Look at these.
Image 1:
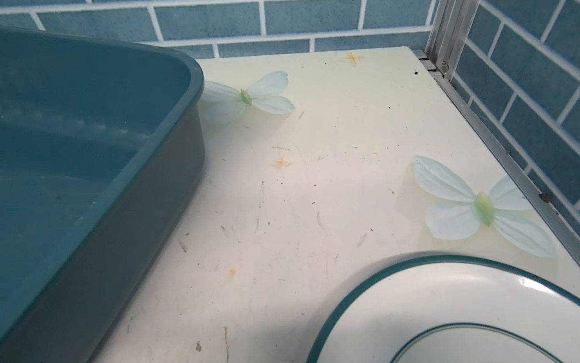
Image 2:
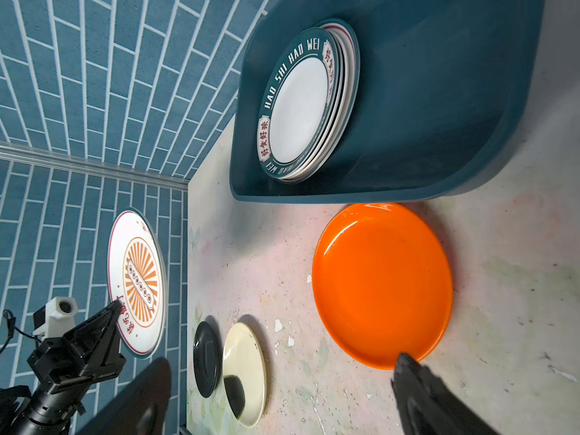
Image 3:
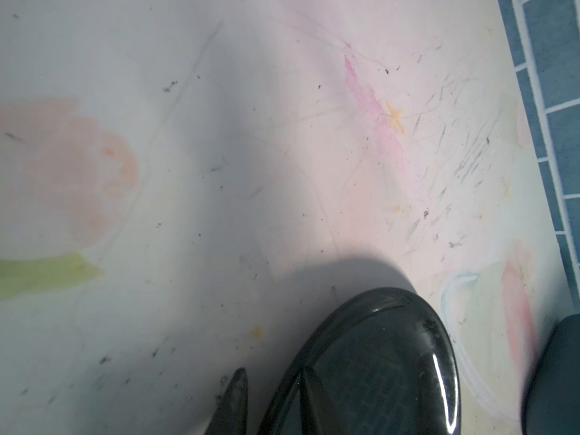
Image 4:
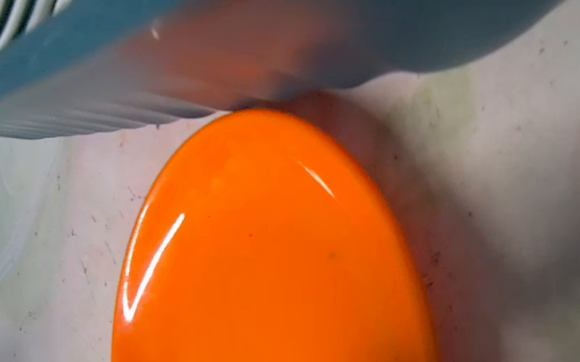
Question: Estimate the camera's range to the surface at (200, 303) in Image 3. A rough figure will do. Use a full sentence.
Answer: The z-distance from the camera to the surface at (200, 303) in Image 3 is 3 inches.

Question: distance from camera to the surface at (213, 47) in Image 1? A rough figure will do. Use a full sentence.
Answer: Measured from the camera, the surface at (213, 47) in Image 1 is 17 inches away.

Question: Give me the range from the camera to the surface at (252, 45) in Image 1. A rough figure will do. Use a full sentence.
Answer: The distance between the lens and the surface at (252, 45) in Image 1 is 17 inches.

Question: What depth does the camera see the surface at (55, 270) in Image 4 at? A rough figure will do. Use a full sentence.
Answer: In camera coordinates, the surface at (55, 270) in Image 4 has a depth of 12 inches.

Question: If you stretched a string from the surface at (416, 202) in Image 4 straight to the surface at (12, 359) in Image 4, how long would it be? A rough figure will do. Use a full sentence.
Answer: From the surface at (416, 202) in Image 4 to the surface at (12, 359) in Image 4 it is 14 inches.

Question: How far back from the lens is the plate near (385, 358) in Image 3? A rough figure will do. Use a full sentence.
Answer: Along the camera's viewing axis, the plate near (385, 358) in Image 3 is 5 inches out.

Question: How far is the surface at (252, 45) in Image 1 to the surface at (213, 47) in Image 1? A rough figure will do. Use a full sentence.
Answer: Measured point to point, the surface at (252, 45) in Image 1 and the surface at (213, 47) in Image 1 are 2 inches apart.

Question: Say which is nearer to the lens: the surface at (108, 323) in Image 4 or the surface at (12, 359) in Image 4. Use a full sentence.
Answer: Comparing the surface at (108, 323) in Image 4 and the surface at (12, 359) in Image 4, the smaller distance from the camera belongs to the surface at (108, 323) in Image 4.

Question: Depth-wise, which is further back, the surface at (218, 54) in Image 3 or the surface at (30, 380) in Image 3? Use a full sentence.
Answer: Of the pair the surface at (218, 54) in Image 3 and the surface at (30, 380) in Image 3, the one farther out is the surface at (218, 54) in Image 3.

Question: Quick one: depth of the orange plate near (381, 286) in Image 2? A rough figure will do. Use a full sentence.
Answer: The estimated depth of the orange plate near (381, 286) in Image 2 from the camera is 10 inches.

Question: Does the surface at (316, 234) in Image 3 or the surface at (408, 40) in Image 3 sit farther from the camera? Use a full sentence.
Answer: When the surface at (316, 234) in Image 3 and the surface at (408, 40) in Image 3 are compared by camera distance, the farther is the surface at (408, 40) in Image 3.

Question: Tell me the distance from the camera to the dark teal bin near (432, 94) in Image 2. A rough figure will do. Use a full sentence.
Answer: The distance from the camera to the dark teal bin near (432, 94) in Image 2 is 9 inches.

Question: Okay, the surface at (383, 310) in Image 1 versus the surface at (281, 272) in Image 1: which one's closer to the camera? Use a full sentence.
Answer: Of the surface at (383, 310) in Image 1 and the surface at (281, 272) in Image 1, the lower depth value goes to the surface at (383, 310) in Image 1.

